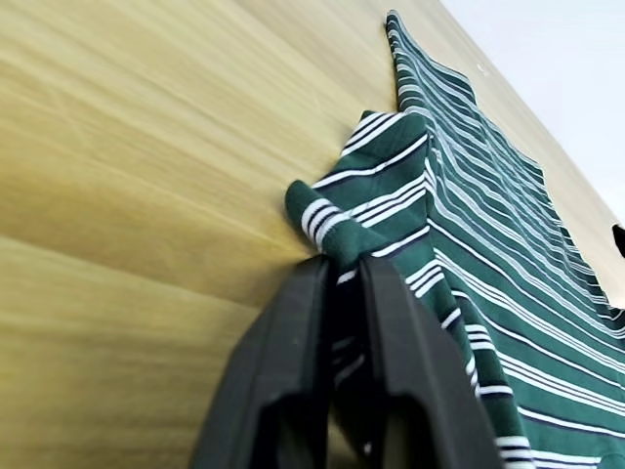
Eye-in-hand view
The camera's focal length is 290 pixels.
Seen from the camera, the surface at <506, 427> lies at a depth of 110 millimetres.
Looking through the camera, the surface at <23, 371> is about 58 millimetres away.
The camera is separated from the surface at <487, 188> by 235 millimetres.
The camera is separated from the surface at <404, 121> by 139 millimetres.
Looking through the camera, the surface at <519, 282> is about 190 millimetres away.
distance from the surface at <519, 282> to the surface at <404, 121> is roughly 131 millimetres
